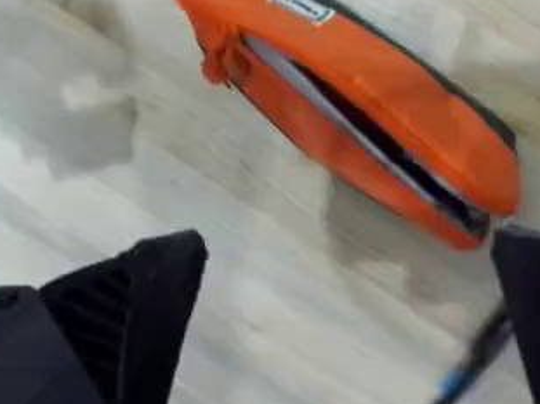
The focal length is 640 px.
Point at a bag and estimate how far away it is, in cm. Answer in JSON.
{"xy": [355, 99], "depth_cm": 32.1}
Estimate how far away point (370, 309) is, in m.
0.439
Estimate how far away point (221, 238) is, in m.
0.447
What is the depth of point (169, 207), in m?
0.449
